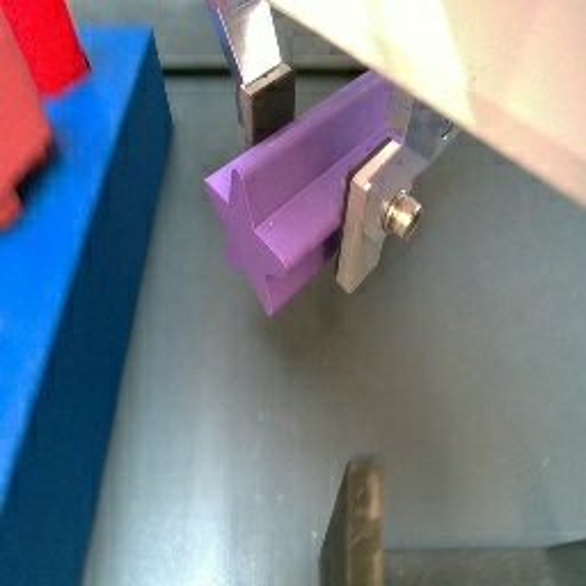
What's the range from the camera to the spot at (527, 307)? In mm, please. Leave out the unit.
177
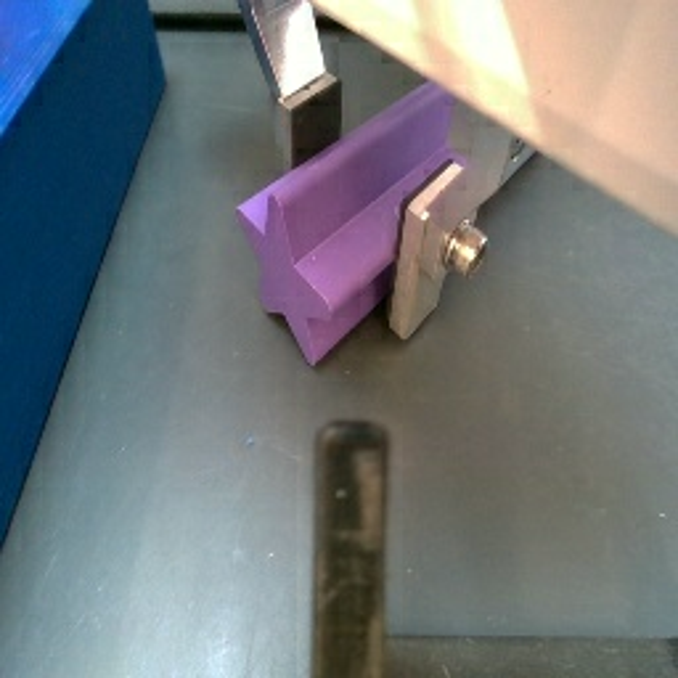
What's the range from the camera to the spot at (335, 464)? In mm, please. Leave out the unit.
118
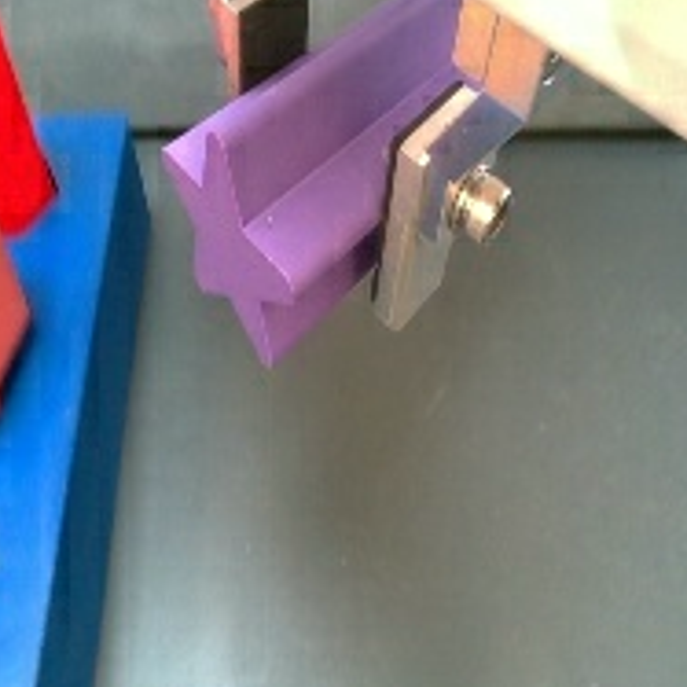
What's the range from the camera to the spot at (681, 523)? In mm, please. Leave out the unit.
240
